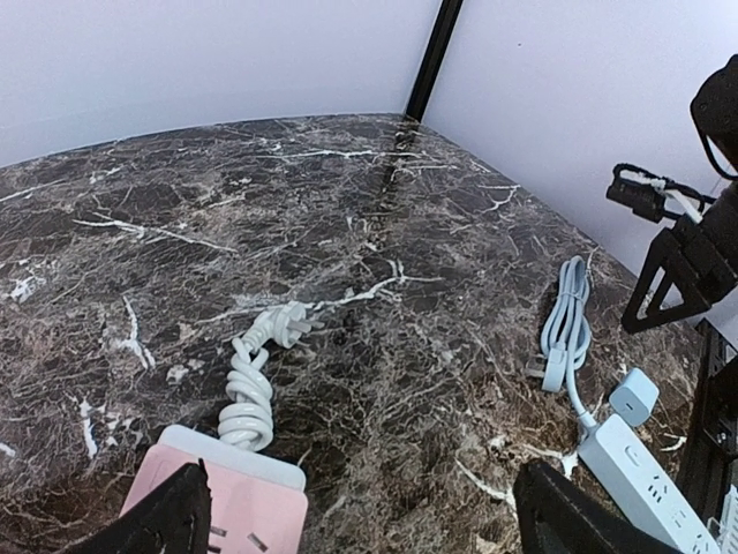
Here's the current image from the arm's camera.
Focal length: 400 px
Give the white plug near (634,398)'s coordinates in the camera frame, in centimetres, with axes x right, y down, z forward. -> (24.7, 10.8, 28.5)
